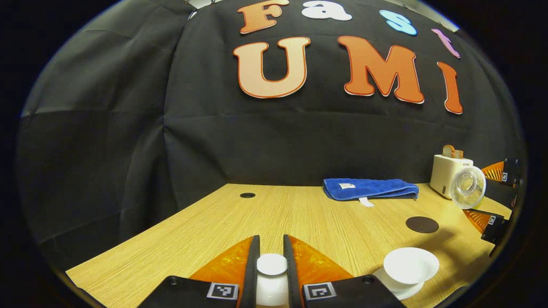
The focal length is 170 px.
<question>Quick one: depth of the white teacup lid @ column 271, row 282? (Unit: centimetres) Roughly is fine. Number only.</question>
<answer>8</answer>
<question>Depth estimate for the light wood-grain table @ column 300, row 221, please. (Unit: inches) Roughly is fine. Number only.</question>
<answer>16</answer>
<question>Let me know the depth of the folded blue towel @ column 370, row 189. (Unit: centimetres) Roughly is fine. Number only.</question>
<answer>54</answer>
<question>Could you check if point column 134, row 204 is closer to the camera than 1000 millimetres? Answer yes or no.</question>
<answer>Yes</answer>
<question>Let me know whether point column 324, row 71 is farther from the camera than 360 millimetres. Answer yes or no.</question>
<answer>Yes</answer>
